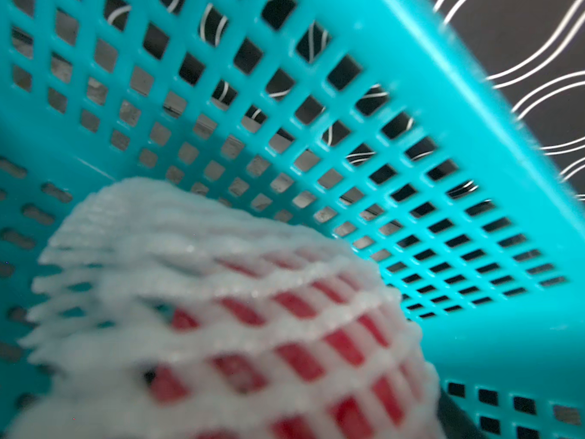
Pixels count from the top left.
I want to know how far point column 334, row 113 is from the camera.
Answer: Its depth is about 89mm.
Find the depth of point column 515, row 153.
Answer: Roughly 83mm.
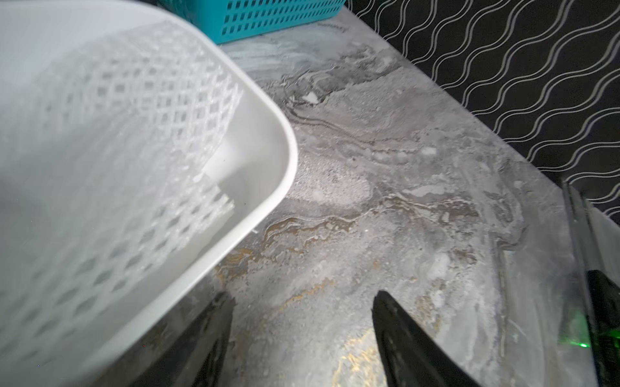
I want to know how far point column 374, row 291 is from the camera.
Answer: Its depth is about 173mm.
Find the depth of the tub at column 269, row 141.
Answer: Roughly 133mm.
